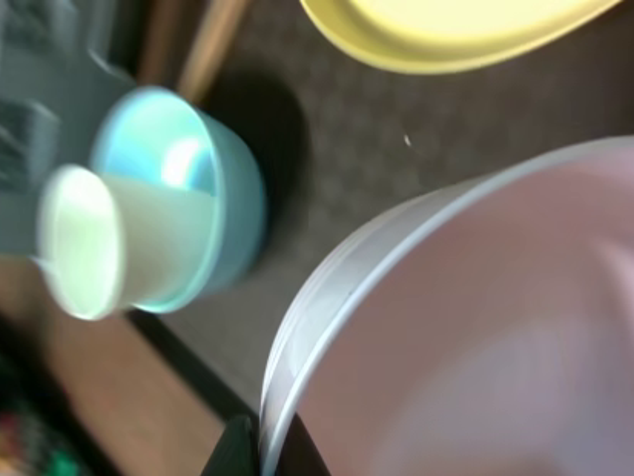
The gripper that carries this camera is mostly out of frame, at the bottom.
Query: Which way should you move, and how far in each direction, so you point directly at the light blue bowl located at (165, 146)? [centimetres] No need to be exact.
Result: left 6 cm and up 1 cm
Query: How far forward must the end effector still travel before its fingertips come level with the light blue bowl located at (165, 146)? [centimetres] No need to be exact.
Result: 25 cm
